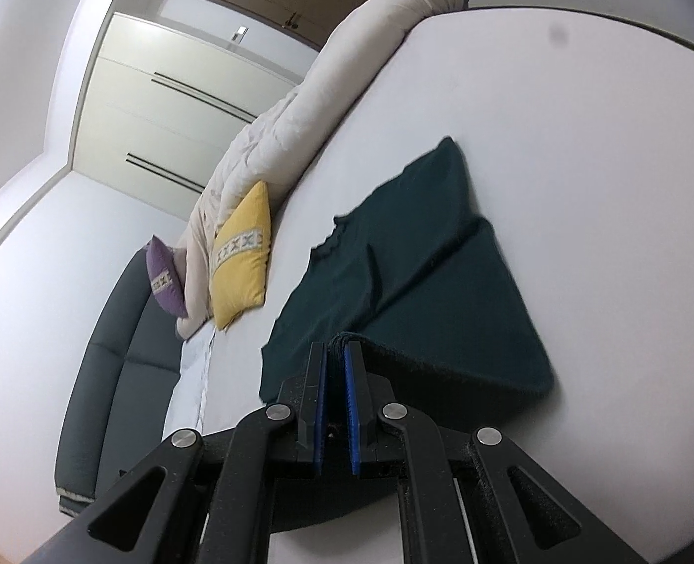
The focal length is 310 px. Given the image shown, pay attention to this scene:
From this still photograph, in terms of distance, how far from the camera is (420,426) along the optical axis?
0.07 meters

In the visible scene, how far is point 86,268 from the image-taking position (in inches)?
82.96

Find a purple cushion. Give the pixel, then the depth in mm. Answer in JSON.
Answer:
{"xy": [165, 278], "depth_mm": 1604}

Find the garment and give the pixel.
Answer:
[407, 263]

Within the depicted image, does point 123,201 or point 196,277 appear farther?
point 123,201

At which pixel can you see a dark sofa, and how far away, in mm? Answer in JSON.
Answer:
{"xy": [106, 352], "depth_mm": 1633}

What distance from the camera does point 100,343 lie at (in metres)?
1.63

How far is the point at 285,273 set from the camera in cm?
81.1

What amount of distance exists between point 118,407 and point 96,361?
373 mm

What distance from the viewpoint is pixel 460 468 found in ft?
0.21

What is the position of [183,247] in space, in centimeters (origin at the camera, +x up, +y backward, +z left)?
(22.1, -174.4, 104.3)

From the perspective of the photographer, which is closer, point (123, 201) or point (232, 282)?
point (232, 282)

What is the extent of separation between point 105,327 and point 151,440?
889mm

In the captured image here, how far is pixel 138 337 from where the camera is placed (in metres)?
1.82

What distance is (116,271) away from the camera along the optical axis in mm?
2332

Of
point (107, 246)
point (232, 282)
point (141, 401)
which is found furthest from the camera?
point (107, 246)

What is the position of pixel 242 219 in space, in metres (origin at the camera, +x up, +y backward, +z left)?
(0.227, -1.057, 0.383)

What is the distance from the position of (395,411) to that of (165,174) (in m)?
3.53

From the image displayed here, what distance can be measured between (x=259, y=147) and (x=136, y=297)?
1.69 meters

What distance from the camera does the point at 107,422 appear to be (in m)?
1.40
